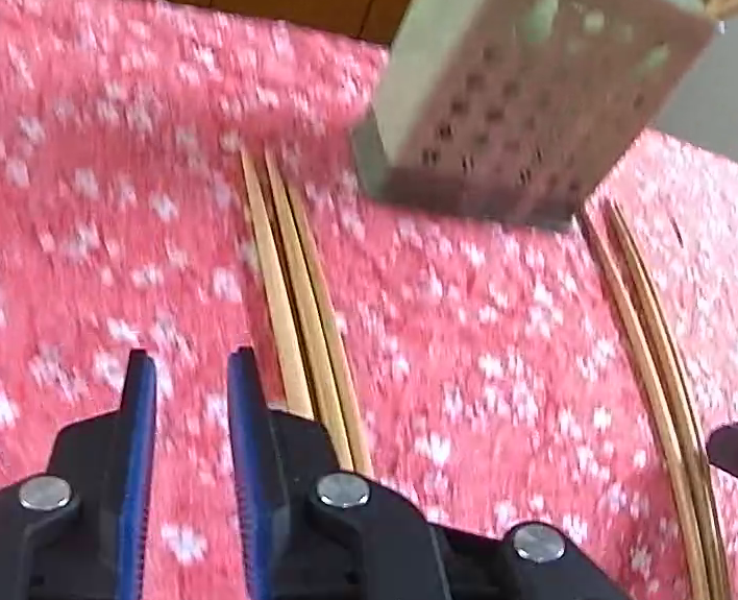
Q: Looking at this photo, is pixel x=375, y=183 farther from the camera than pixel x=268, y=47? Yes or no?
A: no
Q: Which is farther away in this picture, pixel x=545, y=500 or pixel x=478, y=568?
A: pixel x=545, y=500
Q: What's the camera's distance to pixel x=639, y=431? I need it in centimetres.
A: around 27.7 centimetres
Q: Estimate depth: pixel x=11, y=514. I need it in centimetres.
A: around 6.7 centimetres
